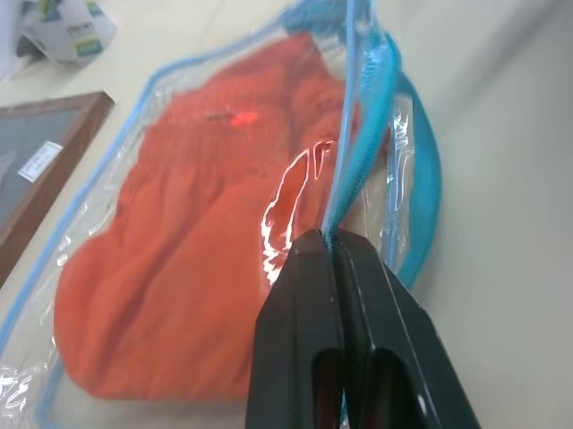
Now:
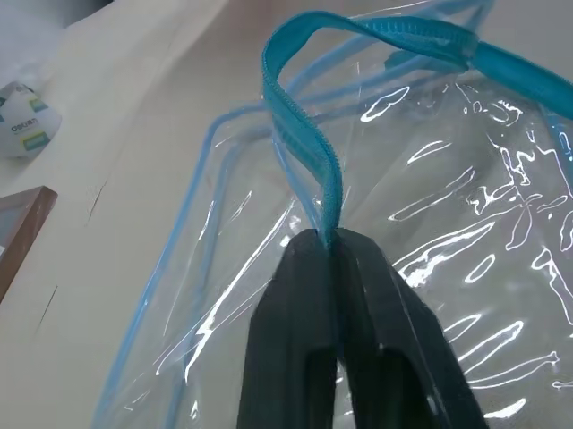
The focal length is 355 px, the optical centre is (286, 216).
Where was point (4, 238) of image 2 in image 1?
[61, 137]
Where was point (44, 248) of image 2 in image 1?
[101, 153]
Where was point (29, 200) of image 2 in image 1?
[88, 104]
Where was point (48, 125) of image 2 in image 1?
[103, 34]
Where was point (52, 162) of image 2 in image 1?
[107, 71]
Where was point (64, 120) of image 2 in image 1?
[119, 30]
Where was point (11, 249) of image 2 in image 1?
[69, 149]
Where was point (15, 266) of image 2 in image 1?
[71, 167]
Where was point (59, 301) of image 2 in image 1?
hidden
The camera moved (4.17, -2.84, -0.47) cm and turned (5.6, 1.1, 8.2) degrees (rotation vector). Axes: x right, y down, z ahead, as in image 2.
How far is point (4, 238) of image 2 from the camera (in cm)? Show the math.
Same point in image 1: (61, 137)
Lens distortion: too large to triangulate
Estimated depth ≈ 29.9 cm
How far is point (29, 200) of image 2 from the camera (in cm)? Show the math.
Same point in image 1: (88, 104)
Lens distortion: small
With the camera's turn undone = (88, 104) rotated by (-5.6, -1.1, -8.2) degrees = (72, 169)
Shift in x = 72 - 29 = 43 px
Pixels from centre = 72 - 286 = -214 px
Depth = (focal length × move right - pixels from centre × move ahead) / shift = (355 × 4.17 - (-214) × (-0.47)) / 43 = (1480.35 - 100.58) / 43 = 1379.77 / 43 = 32.1 cm
